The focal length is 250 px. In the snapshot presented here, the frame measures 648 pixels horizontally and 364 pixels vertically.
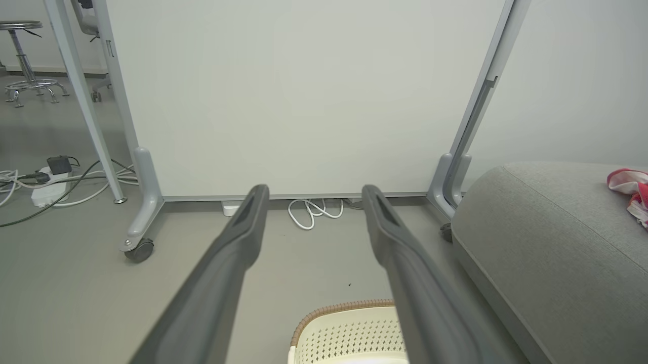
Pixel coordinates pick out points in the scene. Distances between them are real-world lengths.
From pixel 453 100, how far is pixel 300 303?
28.68 inches

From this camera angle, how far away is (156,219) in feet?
2.57

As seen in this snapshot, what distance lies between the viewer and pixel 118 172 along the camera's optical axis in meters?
0.98

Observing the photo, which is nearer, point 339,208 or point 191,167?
point 191,167

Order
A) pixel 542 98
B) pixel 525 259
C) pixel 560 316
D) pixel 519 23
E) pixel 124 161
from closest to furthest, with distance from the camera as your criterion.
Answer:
pixel 560 316 → pixel 525 259 → pixel 519 23 → pixel 542 98 → pixel 124 161

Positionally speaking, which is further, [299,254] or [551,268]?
[299,254]

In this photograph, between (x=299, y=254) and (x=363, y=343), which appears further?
(x=299, y=254)

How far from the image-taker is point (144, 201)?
72.0cm

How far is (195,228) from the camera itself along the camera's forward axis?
765 millimetres

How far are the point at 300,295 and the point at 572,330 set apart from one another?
52.0 centimetres

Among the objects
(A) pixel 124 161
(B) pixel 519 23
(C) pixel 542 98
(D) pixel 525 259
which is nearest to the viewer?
(D) pixel 525 259

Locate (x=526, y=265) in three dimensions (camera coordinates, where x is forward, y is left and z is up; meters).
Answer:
(0.466, -0.395, -0.178)

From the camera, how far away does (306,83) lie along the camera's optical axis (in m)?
0.66

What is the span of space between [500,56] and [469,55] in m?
0.11

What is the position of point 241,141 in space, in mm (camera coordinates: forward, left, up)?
(717, 237, 95)

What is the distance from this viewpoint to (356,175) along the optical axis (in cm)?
84.6

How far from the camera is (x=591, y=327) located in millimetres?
349

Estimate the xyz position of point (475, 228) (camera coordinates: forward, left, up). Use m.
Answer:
(0.604, -0.376, -0.134)

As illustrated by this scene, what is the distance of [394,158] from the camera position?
32.91 inches

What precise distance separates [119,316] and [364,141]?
0.76m

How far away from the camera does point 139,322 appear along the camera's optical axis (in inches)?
20.19

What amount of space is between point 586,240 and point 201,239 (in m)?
0.87

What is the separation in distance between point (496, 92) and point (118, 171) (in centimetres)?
145.2
